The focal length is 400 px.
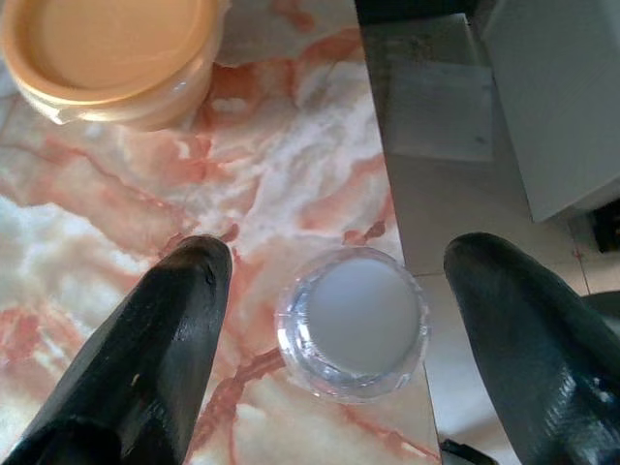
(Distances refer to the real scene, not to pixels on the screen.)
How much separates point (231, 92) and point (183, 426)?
0.243 meters

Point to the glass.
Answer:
(353, 322)

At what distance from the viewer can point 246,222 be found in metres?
0.245

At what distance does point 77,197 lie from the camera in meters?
0.254

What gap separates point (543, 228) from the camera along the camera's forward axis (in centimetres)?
93.7

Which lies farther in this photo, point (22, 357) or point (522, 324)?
point (22, 357)

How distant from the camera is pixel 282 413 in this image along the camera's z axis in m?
0.213

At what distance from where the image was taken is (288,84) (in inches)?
10.59

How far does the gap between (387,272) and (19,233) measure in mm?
259

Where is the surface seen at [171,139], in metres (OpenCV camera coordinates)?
(-0.096, -0.063, 0.262)

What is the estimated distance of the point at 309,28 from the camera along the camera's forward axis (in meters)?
0.281

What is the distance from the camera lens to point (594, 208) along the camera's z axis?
0.894m

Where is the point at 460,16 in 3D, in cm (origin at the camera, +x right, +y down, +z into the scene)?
(42.1, -61.7, 109.0)

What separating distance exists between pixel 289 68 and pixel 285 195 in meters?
0.095

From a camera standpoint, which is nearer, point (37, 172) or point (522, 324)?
point (522, 324)

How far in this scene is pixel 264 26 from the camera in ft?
0.926

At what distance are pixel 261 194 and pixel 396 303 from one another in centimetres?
16.9

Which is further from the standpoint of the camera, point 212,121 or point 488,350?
point 212,121
